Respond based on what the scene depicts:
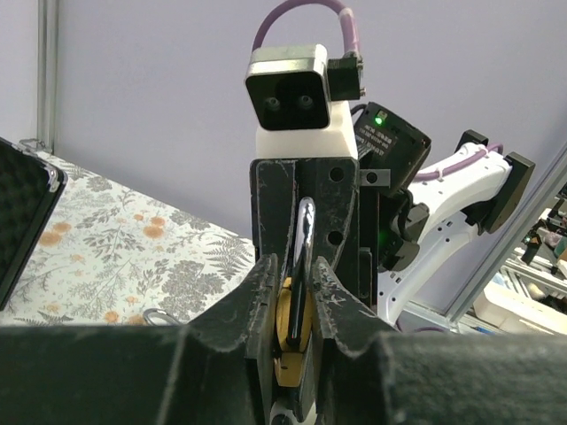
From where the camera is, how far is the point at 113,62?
0.808m

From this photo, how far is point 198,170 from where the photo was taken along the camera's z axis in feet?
2.843

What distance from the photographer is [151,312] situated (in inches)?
23.91

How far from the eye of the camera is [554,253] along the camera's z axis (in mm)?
1249

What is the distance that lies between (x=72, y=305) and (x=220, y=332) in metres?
0.595

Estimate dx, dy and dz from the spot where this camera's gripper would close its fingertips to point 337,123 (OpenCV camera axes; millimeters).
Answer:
(27, -70, 64)

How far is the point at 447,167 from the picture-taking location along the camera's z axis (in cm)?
41.3

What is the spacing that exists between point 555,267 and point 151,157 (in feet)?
4.326

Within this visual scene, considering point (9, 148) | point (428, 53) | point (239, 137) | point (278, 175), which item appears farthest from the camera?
point (239, 137)

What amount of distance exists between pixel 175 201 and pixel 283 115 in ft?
2.448

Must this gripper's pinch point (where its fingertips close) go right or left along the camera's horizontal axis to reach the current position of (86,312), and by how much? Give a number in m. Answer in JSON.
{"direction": "left", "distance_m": 0.295}

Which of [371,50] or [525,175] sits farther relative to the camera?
[371,50]

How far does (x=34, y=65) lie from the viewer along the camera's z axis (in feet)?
2.668

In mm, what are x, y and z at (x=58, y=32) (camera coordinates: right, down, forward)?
(-468, -375, 808)

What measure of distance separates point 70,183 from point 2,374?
35.99 inches

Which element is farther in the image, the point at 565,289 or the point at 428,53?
the point at 565,289

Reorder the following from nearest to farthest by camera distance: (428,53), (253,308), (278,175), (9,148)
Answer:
1. (253,308)
2. (278,175)
3. (9,148)
4. (428,53)

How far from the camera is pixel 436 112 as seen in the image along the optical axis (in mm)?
697

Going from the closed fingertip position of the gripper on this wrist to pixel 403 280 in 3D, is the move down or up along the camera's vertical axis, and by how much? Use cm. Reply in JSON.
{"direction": "down", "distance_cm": 7.2}

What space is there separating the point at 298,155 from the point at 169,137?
2.290ft

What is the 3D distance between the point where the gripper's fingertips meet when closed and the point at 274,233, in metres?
0.046

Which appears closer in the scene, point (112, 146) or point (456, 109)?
point (456, 109)

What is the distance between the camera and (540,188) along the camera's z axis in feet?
2.275

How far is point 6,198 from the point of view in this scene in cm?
48.4

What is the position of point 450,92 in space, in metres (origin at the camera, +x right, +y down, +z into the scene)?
(0.304, -0.218, 0.679)

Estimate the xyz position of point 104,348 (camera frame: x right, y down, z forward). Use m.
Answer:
(-0.016, 0.012, 0.034)

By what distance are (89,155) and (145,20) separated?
0.345 m
